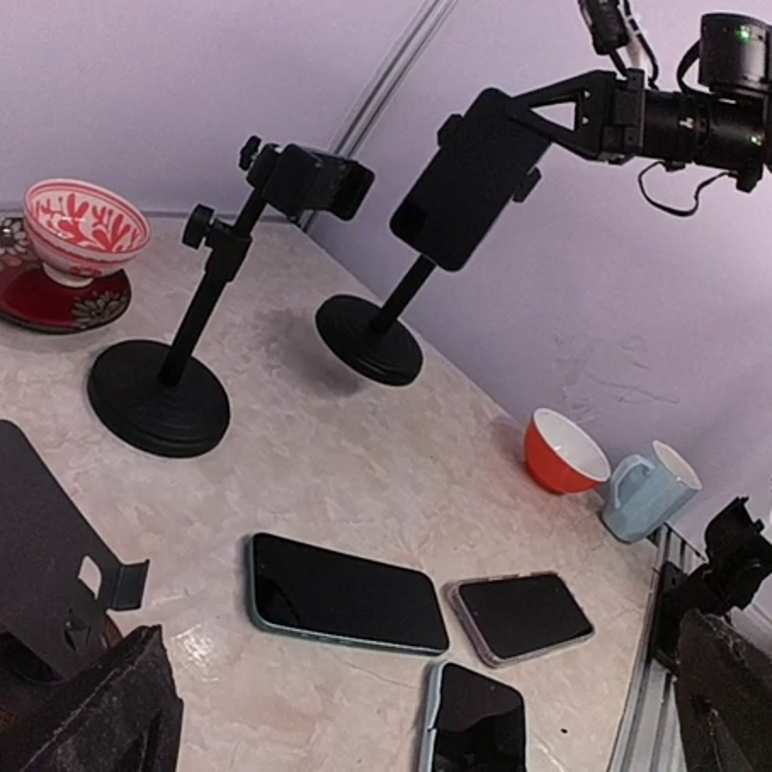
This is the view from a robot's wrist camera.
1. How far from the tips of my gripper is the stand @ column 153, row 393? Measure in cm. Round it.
36 cm
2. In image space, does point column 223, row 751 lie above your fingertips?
No
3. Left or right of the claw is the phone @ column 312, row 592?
Left
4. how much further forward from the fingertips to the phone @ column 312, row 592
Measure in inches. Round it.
8 in
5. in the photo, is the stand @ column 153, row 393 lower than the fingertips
No
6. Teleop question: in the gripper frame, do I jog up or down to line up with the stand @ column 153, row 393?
Down
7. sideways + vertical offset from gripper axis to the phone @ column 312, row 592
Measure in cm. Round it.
7 cm left / 20 cm down
